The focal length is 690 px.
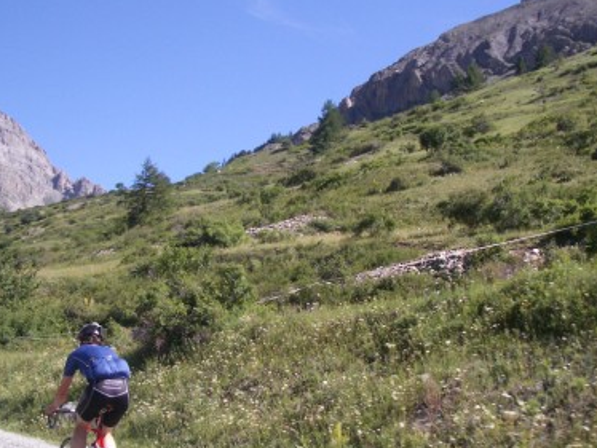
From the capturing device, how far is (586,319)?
360 inches

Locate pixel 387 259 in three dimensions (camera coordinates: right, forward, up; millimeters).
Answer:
(2765, 21707, -1100)

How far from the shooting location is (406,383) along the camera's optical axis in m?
9.31

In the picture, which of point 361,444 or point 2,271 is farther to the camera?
point 2,271

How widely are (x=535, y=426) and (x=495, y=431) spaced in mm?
412

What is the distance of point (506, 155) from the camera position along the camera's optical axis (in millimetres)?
39675

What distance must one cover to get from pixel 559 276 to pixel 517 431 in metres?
3.54

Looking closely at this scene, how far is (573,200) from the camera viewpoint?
75.7 feet

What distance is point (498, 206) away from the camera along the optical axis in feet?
80.2

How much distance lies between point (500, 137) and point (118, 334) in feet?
115

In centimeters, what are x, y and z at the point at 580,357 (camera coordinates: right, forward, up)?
(335, 832, -160)

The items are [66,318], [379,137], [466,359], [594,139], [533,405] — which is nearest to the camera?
[533,405]

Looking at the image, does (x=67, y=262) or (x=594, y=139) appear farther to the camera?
(x=67, y=262)

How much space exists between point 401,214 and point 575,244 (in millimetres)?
13912

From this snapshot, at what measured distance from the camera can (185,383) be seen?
13053 mm

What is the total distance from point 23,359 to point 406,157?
35637mm

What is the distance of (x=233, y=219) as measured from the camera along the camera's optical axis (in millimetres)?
41173

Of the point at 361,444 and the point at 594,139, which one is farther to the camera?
the point at 594,139

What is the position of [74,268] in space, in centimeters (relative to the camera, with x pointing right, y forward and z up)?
(-1284, 3930, -256)

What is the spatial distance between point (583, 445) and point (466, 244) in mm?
13632

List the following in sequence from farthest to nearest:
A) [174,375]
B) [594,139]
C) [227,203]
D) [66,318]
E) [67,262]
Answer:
1. [227,203]
2. [67,262]
3. [594,139]
4. [66,318]
5. [174,375]

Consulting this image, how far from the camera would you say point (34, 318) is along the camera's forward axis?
25191mm

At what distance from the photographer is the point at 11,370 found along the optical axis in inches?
775
